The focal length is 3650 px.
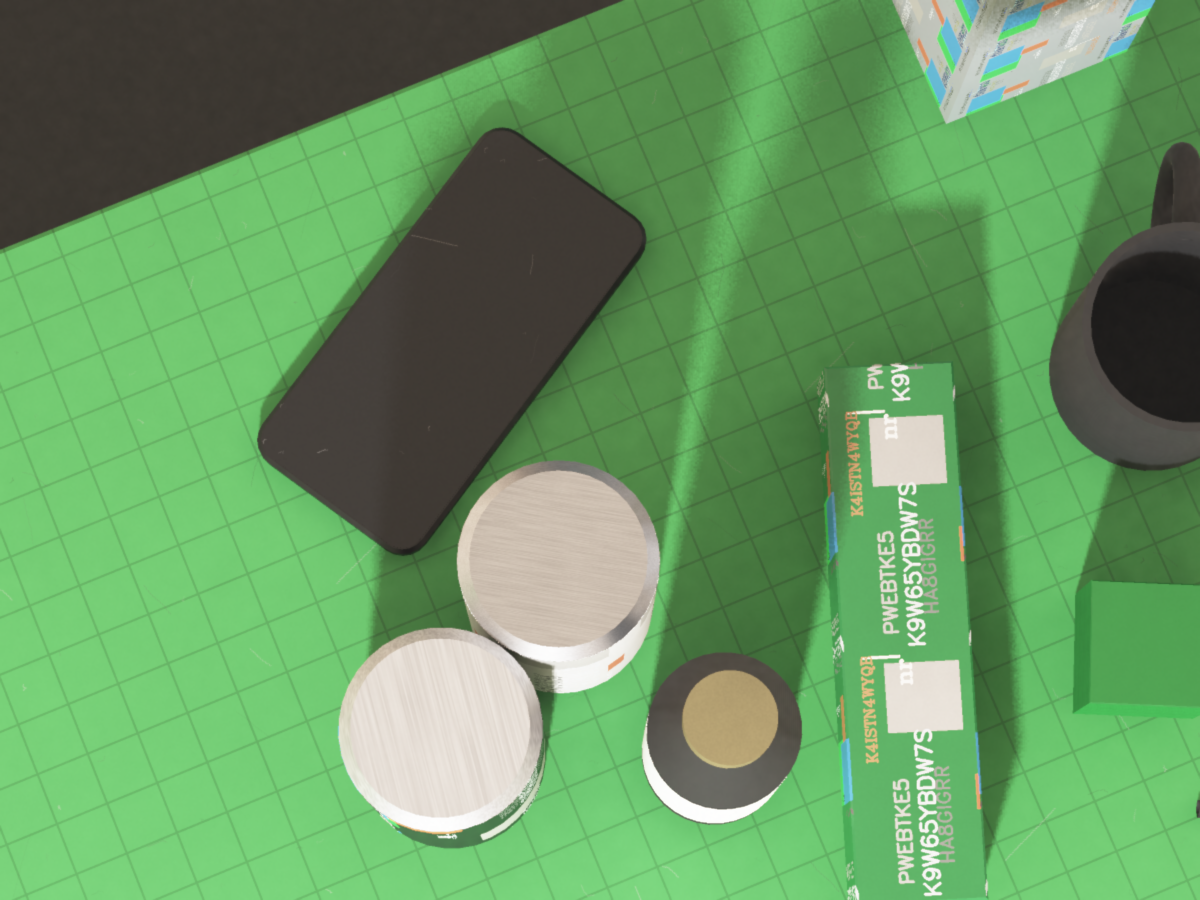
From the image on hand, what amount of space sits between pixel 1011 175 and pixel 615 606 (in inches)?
10.09

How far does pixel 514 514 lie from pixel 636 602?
0.049 m

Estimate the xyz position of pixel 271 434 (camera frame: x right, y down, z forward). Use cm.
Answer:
(-11.8, -0.6, 130.6)

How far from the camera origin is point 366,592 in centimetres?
130.5

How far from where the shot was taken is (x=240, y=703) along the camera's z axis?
129.9 cm

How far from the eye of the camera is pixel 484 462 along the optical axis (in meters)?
1.306

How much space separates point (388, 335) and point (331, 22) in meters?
1.018

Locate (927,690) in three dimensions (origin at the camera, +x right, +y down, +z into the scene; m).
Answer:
(0.113, 0.083, 1.261)

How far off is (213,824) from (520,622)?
17.5cm

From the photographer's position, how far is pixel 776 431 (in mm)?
1315

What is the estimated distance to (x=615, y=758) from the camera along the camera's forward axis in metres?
1.297

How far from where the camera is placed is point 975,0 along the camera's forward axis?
3.945 feet

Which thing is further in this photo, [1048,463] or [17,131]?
[17,131]

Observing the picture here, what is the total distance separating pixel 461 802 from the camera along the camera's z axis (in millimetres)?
1172

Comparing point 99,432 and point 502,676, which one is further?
point 99,432

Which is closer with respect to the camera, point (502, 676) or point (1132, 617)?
point (502, 676)

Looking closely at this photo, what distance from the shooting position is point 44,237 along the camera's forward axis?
132.5 cm
